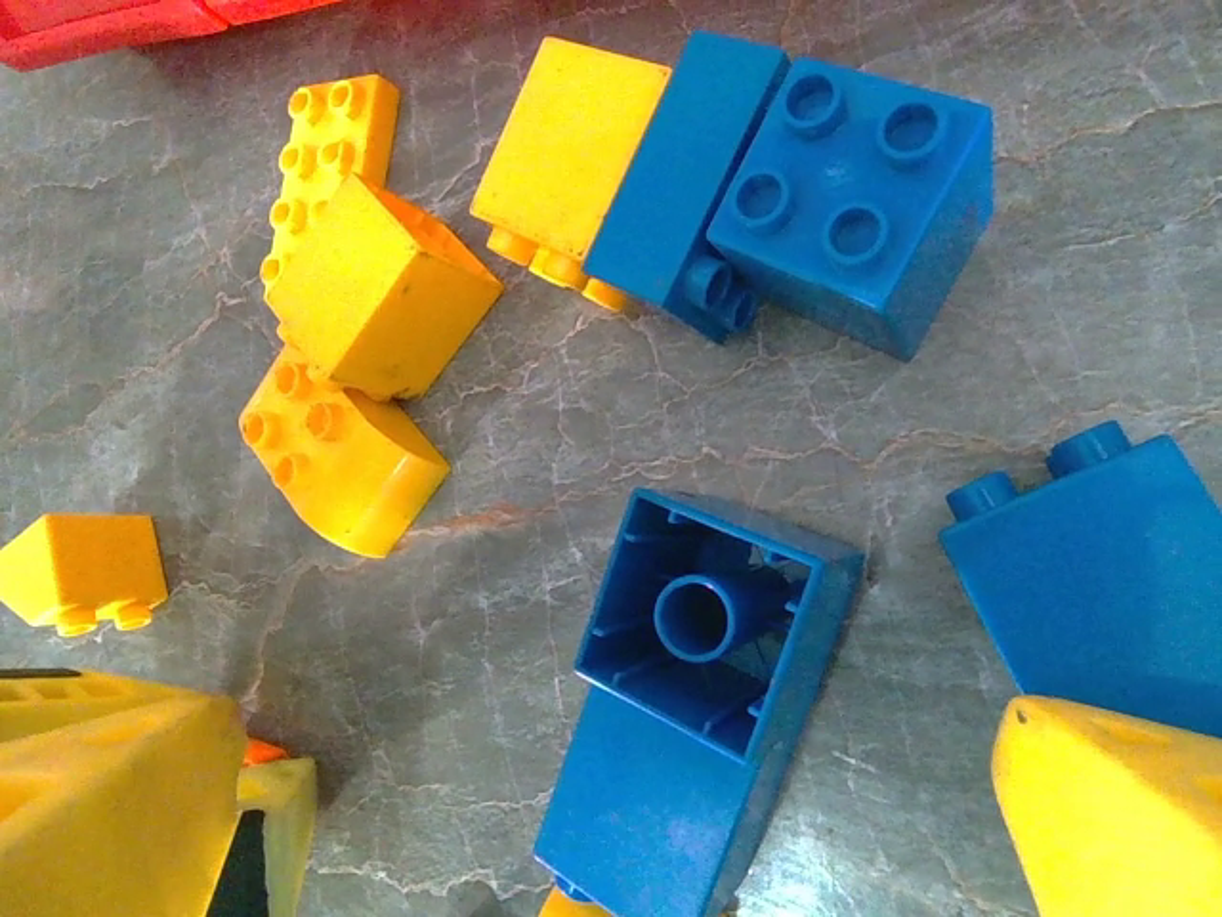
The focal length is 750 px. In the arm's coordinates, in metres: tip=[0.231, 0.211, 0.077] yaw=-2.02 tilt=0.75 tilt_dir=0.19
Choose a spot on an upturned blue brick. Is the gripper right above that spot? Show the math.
Upturned blue brick: at (699, 650)
Spot straight below the gripper: (699, 698)
Error right in the image ≈ 0.001 m
Error up in the image ≈ 0.008 m
Image right, in the arm's axes = (cos(yaw), sin(yaw)) = (cos(-2.02), sin(-2.02)) = (-0.434, -0.901)
Image up, in the arm's axes = (-sin(yaw), cos(yaw)) = (0.901, -0.434)
Move = error right * image right + error up * image up = 0.001 * (-0.434, -0.901) + 0.008 * (0.901, -0.434) = (0.007, -0.004) m
New position = tip + move = (0.231, 0.211) + (0.007, -0.004) = (0.238, 0.207) m
Length of the move = sqrt(0.007^2 + (-0.004)^2) = 0.008 m
Lined up (within 0.02 m)? 0.008 < 0.02, so yes
